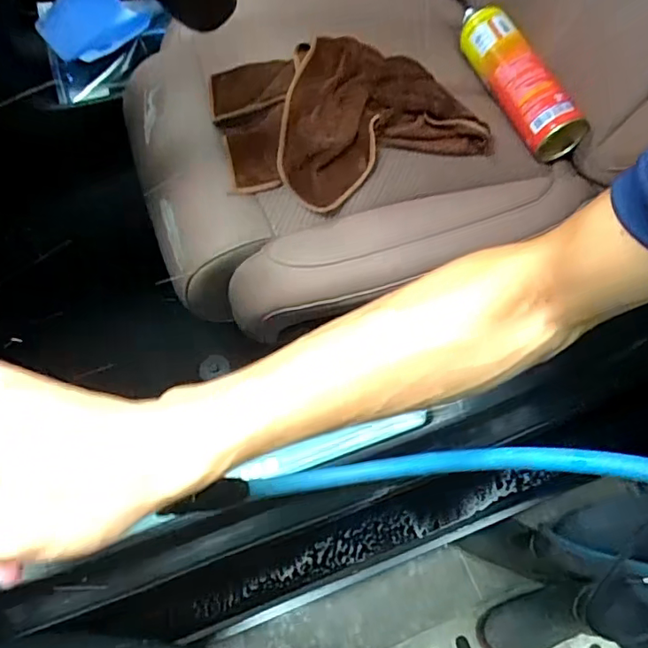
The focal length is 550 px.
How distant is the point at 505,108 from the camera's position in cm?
71.3

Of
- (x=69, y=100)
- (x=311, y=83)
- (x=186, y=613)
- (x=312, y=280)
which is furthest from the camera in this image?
(x=69, y=100)

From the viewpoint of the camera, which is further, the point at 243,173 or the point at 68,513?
the point at 243,173

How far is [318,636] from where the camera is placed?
1063 mm

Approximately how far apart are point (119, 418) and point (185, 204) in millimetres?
385

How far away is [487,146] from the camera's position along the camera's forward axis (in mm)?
672

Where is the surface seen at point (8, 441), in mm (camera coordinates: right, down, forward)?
(-116, 43, 201)

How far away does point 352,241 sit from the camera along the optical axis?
55.3cm

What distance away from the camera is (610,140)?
0.65 metres

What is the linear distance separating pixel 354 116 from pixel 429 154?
0.10 m

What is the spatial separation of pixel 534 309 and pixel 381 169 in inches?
13.62

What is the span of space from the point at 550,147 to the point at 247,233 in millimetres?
410

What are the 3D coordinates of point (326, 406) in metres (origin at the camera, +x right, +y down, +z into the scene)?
(0.001, 0.041, 0.270)

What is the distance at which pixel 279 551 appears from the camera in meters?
0.72

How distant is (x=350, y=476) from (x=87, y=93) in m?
0.83

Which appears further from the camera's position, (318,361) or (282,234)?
(282,234)

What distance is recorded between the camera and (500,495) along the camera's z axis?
780 millimetres

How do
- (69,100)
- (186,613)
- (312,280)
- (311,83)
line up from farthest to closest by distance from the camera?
1. (69,100)
2. (186,613)
3. (311,83)
4. (312,280)

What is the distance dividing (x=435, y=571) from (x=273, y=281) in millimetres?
838

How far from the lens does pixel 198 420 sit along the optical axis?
244mm

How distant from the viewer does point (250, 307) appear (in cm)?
56.2

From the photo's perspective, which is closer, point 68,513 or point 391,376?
point 68,513

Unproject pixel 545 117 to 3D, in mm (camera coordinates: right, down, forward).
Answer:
(270, -252, 666)
